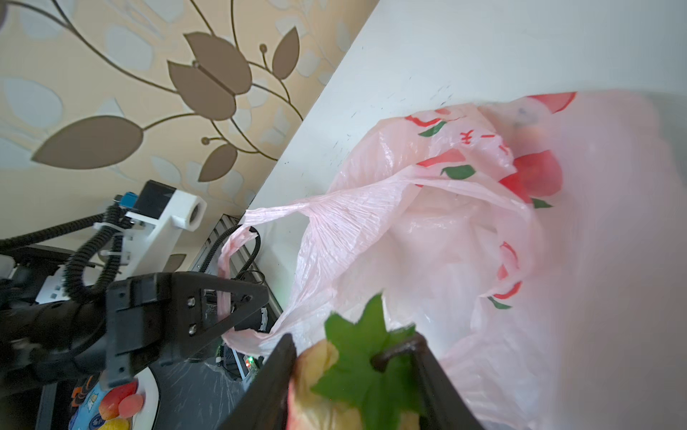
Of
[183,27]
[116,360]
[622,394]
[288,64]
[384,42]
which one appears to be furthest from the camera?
[288,64]

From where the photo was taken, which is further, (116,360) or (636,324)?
(636,324)

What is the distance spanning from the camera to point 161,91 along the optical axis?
1.518ft

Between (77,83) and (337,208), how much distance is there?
1.680 feet

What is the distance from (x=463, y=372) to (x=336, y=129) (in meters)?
0.44

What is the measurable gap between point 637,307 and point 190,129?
2.348ft

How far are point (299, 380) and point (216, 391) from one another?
512mm

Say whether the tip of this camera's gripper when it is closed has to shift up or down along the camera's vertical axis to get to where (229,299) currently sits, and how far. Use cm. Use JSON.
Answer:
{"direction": "down", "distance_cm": 2.9}

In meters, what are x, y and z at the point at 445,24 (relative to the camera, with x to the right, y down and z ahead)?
(0.176, -0.322, 0.449)

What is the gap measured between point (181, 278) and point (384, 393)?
19.9cm

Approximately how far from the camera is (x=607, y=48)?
11.56 inches

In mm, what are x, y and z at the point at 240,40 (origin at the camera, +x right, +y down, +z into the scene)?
(-234, -332, 505)

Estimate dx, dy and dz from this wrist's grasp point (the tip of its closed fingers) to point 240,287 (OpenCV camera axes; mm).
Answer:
(-103, 19, 132)

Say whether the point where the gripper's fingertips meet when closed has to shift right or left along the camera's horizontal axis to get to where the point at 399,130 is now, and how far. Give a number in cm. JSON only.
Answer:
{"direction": "right", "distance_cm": 5.1}

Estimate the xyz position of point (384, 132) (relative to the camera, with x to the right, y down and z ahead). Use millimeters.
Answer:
(36, -77, 258)

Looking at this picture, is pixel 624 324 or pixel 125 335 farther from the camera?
pixel 624 324

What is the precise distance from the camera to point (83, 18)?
14.54 inches

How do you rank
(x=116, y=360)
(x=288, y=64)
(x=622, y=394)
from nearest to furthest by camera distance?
(x=116, y=360), (x=622, y=394), (x=288, y=64)

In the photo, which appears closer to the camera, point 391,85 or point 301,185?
point 391,85

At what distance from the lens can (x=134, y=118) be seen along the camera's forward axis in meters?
0.46

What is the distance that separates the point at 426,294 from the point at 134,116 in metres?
0.59

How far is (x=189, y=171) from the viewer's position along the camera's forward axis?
552 millimetres

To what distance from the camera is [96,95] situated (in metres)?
0.41

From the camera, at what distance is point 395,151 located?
246 mm

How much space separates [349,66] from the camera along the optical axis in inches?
22.38

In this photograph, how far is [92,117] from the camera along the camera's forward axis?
0.42 m

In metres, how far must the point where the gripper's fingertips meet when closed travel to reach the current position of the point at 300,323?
0.15
